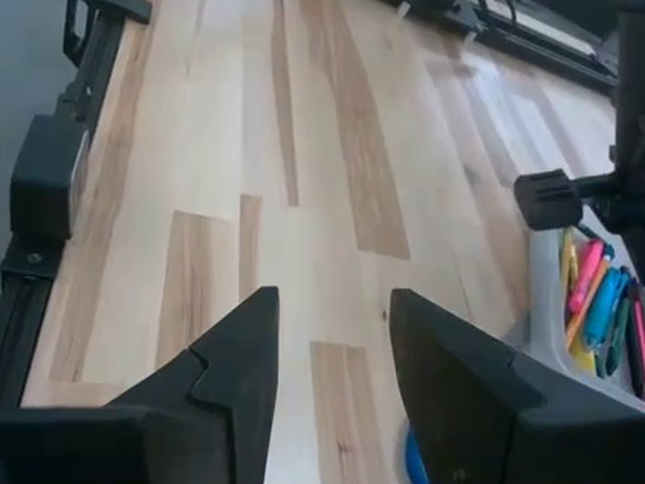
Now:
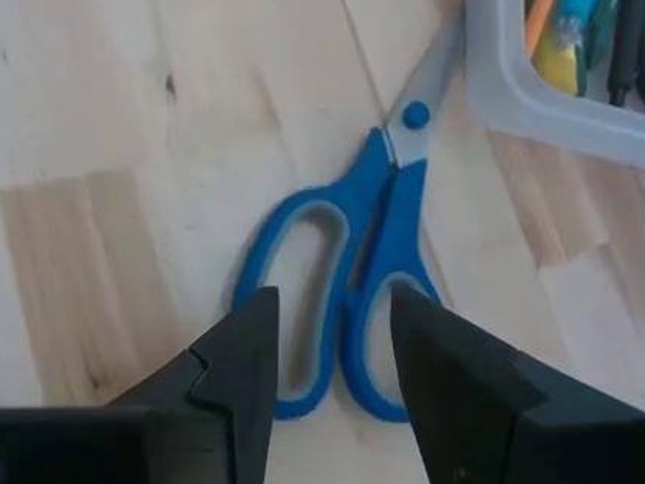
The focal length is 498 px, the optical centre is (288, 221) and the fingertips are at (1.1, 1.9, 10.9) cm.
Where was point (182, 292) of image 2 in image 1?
[378, 404]
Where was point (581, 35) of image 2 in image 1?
[598, 349]
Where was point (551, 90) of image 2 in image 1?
[578, 367]
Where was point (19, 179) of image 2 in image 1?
[319, 338]
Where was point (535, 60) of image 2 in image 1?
[571, 351]
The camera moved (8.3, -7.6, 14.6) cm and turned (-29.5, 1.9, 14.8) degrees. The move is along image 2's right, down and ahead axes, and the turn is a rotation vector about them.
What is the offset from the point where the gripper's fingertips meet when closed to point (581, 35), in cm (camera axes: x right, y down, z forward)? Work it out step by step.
Same point in image 1: (598, 349)
Lens distortion: small, but there's too little parallax to triangulate reliably
Depth ~ 20.2 cm
Right of the camera = (x - centre x) * depth / focal length = (581 - 288) * 20.2 / 498 = 11.9 cm
Down from the camera = (y - centre y) * depth / focal length = (35 - 221) * 20.2 / 498 = -7.5 cm
Offset = (right, down, depth) - fingertips = (11.9, -7.5, 20.2) - (1.1, 1.9, 10.9) = (10.8, -9.4, 9.3) cm
Between the fingers? no
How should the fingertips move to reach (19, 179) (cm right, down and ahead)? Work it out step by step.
Same point in image 1: (319, 338)
Lens distortion: small
Without the rotation = (319, 338) rotated by (29.5, -1.9, -14.8) degrees = (298, 68)
Shift in x = 298 - 19 = 279 px
Pixels from centre = 298 - 288 = 10 px
Depth = (focal length * move right - pixels from centre * move ahead) / shift = (498 * 8.3 - 10 * 14.6) / 279 = (4133.4 - 146) / 279 = 3987.4 / 279 = 14.3 cm
Right of the camera = (x - centre x) * depth / focal length = (19 - 288) * 14.3 / 498 = -7.7 cm
Down from the camera = (y - centre y) * depth / focal length = (179 - 221) * 14.3 / 498 = -1.2 cm
Offset = (right, down, depth) - fingertips = (-7.7, -1.2, 14.3) - (1.1, 1.9, 10.9) = (-8.8, -3.1, 3.4) cm
Between the fingers? no
